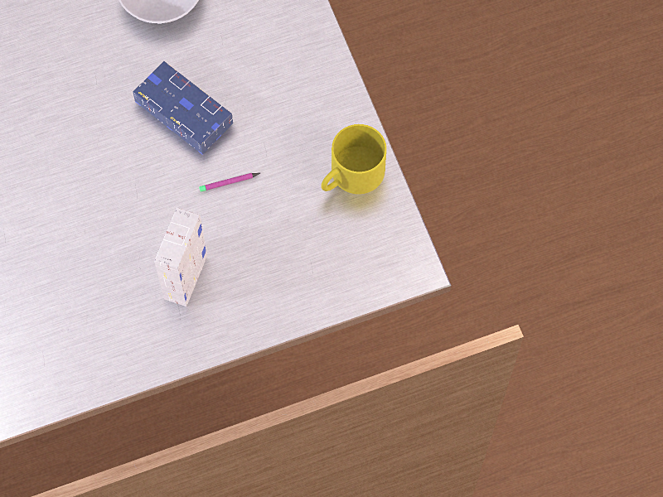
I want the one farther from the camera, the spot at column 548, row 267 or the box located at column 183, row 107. spot at column 548, row 267
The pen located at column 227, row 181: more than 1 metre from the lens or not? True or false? true
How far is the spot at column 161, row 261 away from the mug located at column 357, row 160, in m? 0.43
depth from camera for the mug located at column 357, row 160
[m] 2.77
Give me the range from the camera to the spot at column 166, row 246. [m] 2.53
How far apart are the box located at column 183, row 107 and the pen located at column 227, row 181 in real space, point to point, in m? 0.15
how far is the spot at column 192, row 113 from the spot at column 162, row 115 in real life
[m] 0.05
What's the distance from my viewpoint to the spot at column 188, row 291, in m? 2.64
